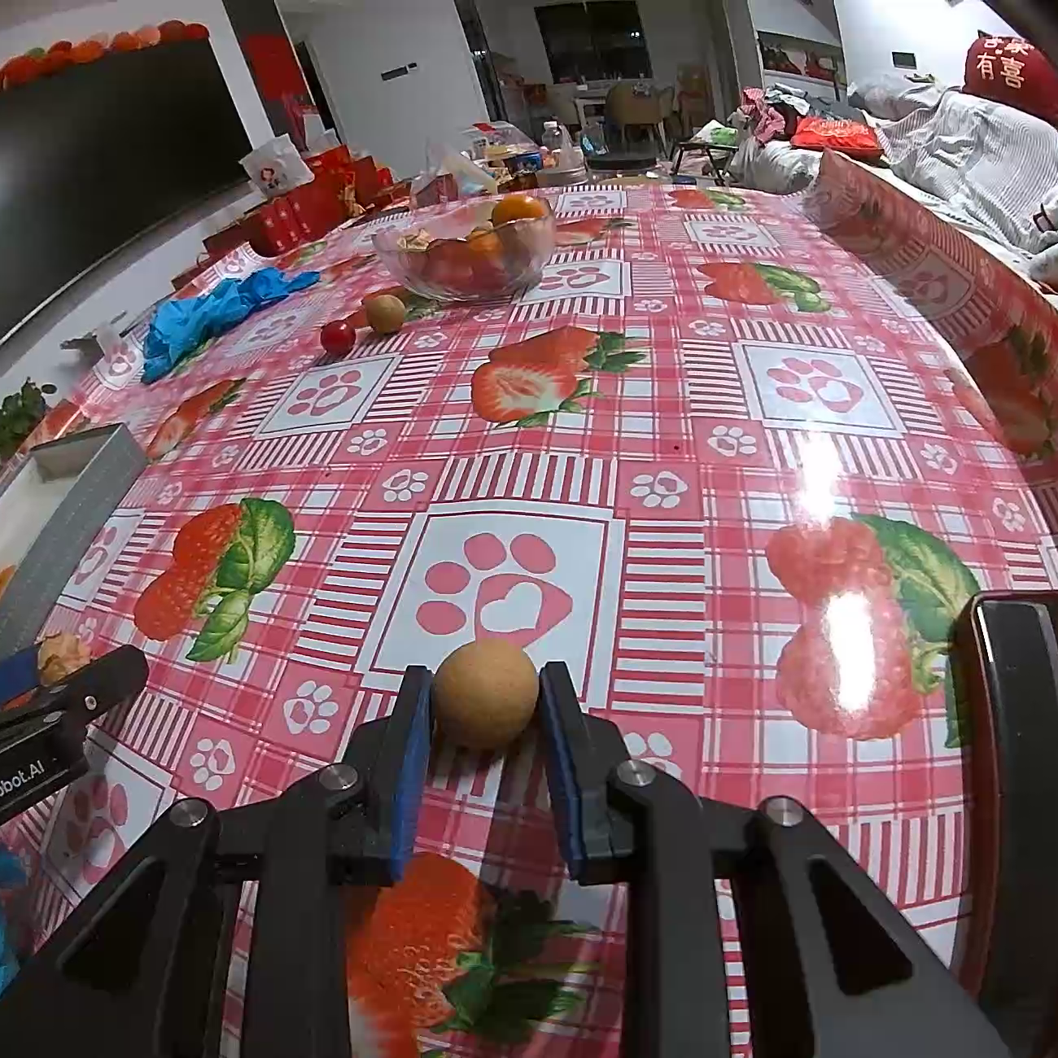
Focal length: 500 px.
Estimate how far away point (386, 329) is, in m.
0.289
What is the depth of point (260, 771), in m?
0.132
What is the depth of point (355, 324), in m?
0.324
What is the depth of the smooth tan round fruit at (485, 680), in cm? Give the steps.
Real size: about 2.6 cm
Edges: (485, 638), (485, 749)
Apparent size = 749 - 638 = 111 px
Depth = focal length * real size / apparent size = 500 * 2.6 / 111 = 11.7 cm
